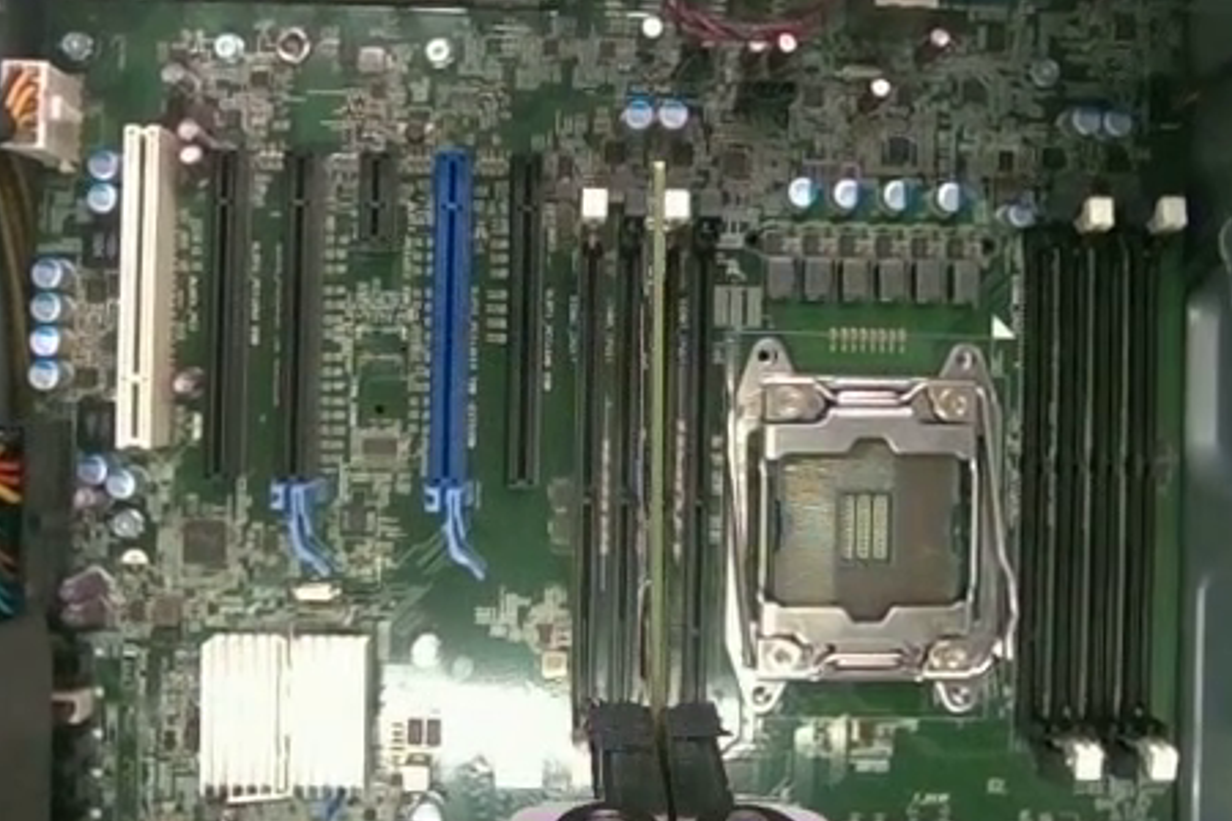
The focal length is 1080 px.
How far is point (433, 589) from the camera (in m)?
0.297
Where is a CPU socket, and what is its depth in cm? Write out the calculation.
Location: (869, 573)
Opposite edges: (857, 378), (876, 678)
Apparent size = sqrt((876 - 857)^2 + (678 - 378)^2) = 301 px
Real size: about 8.3 cm
Depth = focal length * real size / apparent size = 1080 * 8.3 / 301 = 29.8 cm
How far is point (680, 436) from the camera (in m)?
0.298
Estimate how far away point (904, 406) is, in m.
0.299
